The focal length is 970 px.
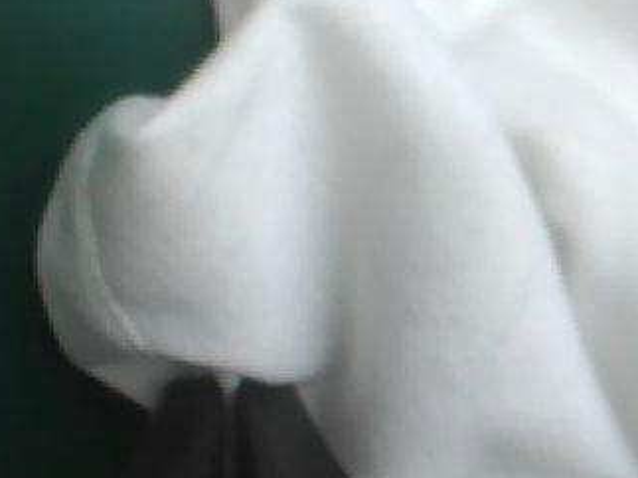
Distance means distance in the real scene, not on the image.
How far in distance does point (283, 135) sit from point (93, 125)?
0.079 feet

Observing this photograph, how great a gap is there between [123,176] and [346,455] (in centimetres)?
4.5

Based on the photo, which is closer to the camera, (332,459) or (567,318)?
(332,459)

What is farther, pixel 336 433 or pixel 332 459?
pixel 336 433

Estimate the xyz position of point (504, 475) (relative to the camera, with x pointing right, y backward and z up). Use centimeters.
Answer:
(2.3, -12.7, -2.9)

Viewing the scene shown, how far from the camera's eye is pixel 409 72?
11.8 cm

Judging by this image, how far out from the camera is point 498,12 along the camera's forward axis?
12.8 centimetres

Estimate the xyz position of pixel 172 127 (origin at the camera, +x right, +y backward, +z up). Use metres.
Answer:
(-0.017, -0.113, 0.013)

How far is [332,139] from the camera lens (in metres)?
0.120

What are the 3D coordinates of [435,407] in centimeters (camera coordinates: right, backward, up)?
(1.4, -12.3, -2.1)

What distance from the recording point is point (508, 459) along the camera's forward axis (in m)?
0.126

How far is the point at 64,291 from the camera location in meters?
0.118

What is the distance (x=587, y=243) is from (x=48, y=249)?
0.223 feet

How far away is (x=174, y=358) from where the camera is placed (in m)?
0.117

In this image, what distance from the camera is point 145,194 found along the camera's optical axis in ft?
0.369

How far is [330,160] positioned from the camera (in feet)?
0.397

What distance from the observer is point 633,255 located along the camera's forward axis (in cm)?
13.0

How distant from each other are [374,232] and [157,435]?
38 millimetres

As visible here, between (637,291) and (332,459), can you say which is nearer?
(332,459)
